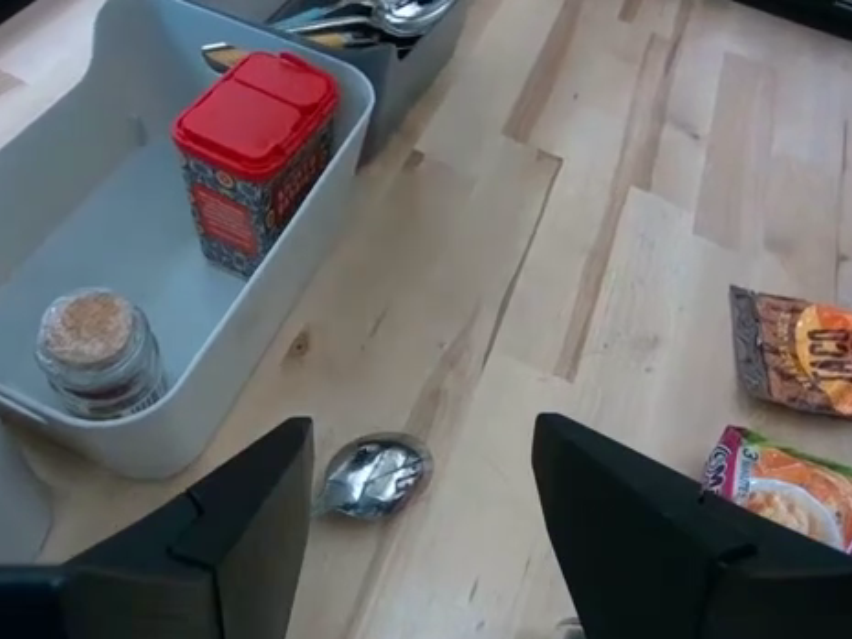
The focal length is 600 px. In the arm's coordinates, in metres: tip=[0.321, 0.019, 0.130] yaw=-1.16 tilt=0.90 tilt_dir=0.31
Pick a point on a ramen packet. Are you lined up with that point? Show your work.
Ramen packet: pixel (805, 504)
Where the gripper would land if it went straight down: (350, 574)
Error right in the image ≈ 0.176 m
Error up in the image ≈ 0.023 m
Image right, in the arm's axes = (cos(yaw), sin(yaw)) = (cos(-1.16), sin(-1.16)) = (0.399, -0.917)
Image up, in the arm's axes = (-sin(yaw), cos(yaw)) = (0.917, 0.399)
Move = error right × image right + error up × image up = 0.176 × (0.399, -0.917) + 0.023 × (0.917, 0.399) = (0.091, -0.152) m
New position = tip + move = (0.321, 0.019) + (0.091, -0.152) = (0.412, -0.133) m
Distance to move = √(0.091² + (-0.152)²) = 0.177 m
Lined up (within 0.02 m)? 0.177 ≥ 0.02, so no
